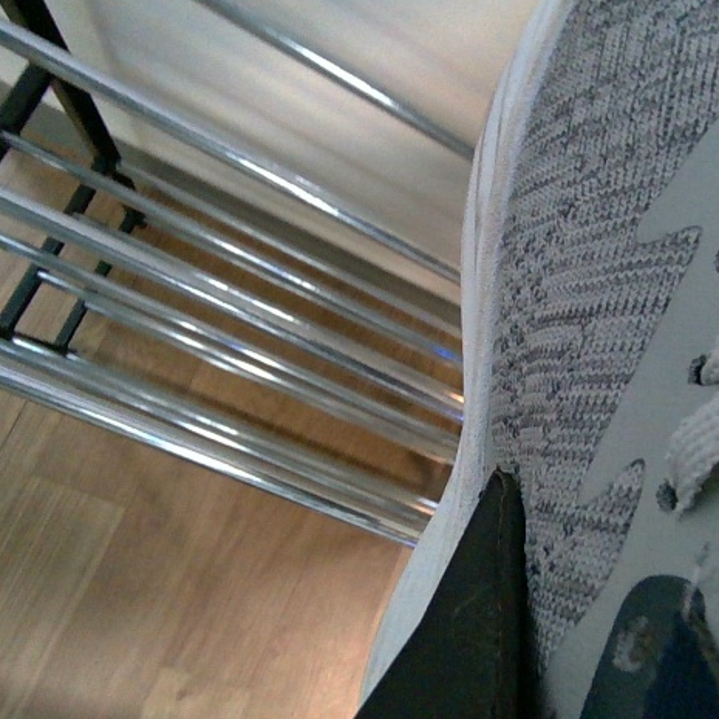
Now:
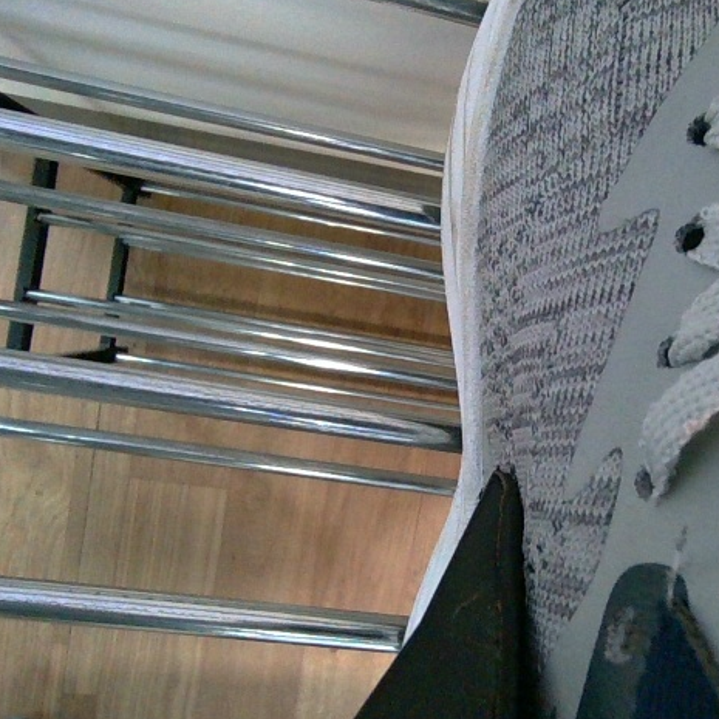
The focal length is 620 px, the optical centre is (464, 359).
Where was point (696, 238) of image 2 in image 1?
moved
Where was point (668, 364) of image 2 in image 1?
moved
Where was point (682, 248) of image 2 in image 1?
moved
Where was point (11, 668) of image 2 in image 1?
out of view
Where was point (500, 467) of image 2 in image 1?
on the gripper
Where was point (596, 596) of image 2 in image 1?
on the gripper
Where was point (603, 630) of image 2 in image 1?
on the gripper
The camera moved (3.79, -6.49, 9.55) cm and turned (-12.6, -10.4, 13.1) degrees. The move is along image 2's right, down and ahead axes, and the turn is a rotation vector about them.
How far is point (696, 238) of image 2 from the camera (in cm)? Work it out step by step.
Same point in image 1: it moved, so can't triangulate
Depth ≈ 7.1 cm
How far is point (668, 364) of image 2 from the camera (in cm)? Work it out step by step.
Same point in image 1: it moved, so can't triangulate
Depth ≈ 6.9 cm
